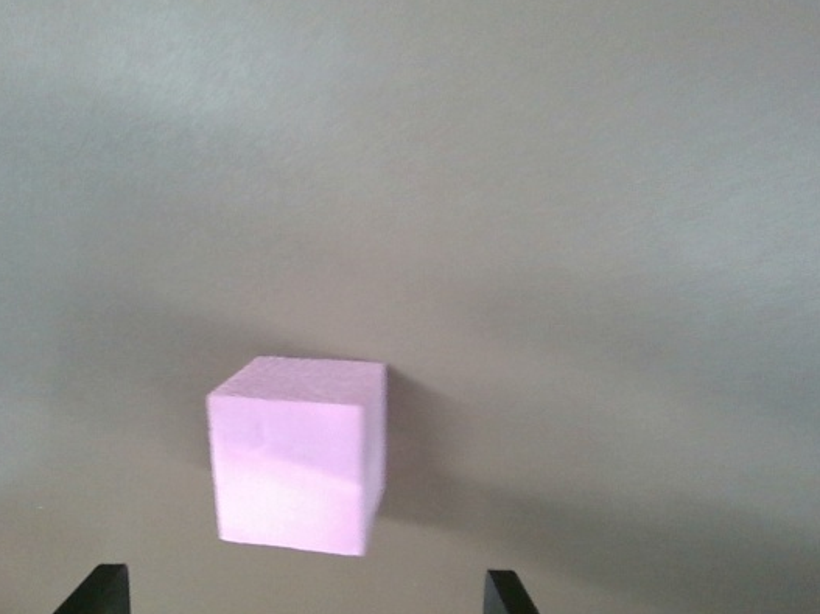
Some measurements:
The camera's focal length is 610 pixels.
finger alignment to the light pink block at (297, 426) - left 1 centimeter, then up 4 centimeters
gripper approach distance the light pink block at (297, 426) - 6 centimeters
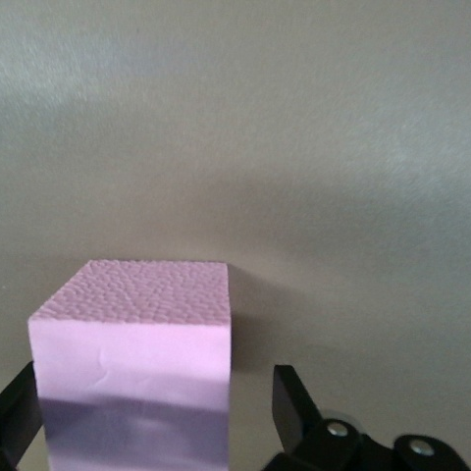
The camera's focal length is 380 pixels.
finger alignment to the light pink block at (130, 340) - left 1 centimeter, then up 4 centimeters
